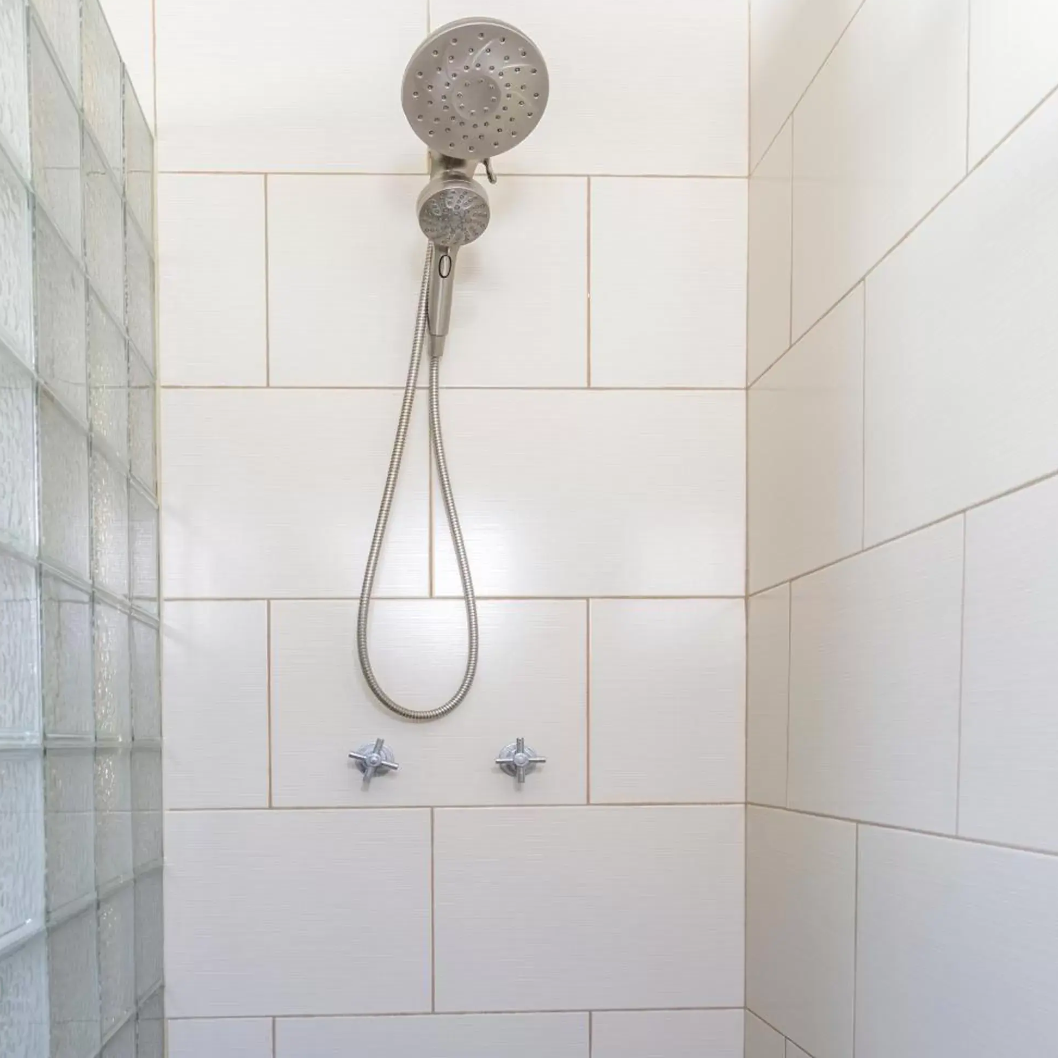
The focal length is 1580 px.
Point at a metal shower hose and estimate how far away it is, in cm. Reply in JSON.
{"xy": [387, 517], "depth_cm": 202.0}
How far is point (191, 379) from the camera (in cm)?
203.9
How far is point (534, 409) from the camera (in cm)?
206.7
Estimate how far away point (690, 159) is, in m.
2.096
